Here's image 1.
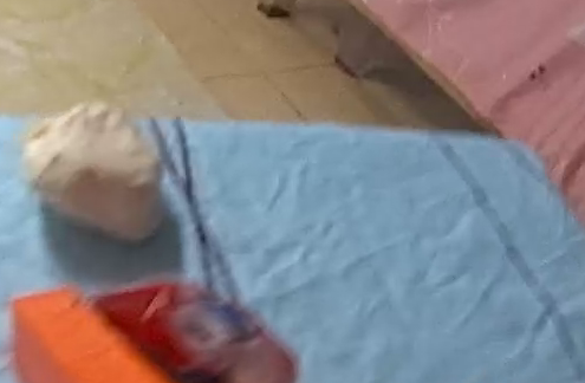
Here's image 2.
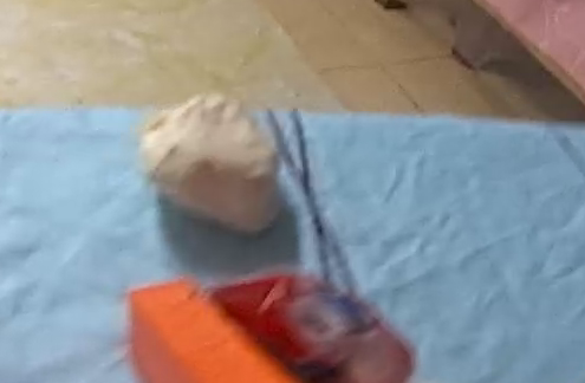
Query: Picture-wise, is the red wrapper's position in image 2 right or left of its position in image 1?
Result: right
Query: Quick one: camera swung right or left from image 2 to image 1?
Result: right
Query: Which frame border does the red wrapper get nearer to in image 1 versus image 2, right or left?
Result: left
